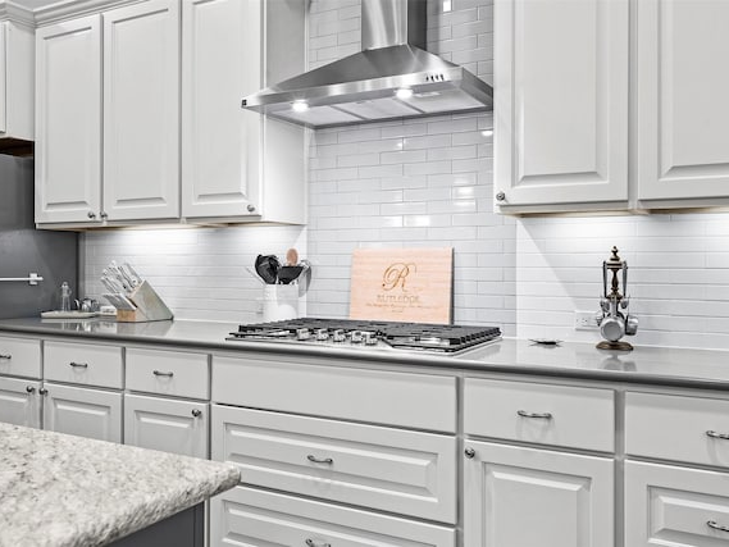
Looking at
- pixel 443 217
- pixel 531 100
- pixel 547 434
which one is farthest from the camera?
pixel 443 217

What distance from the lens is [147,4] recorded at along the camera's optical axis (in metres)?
3.33

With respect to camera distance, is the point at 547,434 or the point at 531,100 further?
the point at 531,100

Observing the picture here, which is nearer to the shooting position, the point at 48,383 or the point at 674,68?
the point at 674,68

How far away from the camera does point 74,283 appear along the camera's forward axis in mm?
4096

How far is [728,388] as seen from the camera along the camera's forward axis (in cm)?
178

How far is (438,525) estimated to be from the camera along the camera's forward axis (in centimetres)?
219

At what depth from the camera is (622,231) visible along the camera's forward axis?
2.56m

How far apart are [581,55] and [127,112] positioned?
220 centimetres

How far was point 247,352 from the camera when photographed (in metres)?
2.57

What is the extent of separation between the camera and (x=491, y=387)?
2096 millimetres

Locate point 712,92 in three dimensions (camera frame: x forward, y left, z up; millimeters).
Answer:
(2108, -1087, 564)

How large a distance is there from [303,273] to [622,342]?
1515 millimetres

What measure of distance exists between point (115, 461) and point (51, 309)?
3.26 metres

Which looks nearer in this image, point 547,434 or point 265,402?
point 547,434

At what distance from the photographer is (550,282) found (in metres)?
2.70

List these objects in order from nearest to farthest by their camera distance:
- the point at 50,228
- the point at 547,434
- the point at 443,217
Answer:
the point at 547,434 → the point at 443,217 → the point at 50,228

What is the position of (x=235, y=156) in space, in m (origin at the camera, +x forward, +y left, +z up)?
(3.09, 0.58, 0.52)

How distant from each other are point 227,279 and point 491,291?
1.43m

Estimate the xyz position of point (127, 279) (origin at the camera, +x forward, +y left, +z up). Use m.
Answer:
(3.56, 1.22, -0.03)

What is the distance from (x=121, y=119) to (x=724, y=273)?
279 cm

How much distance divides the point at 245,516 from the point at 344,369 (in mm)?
727

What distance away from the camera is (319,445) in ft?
7.87
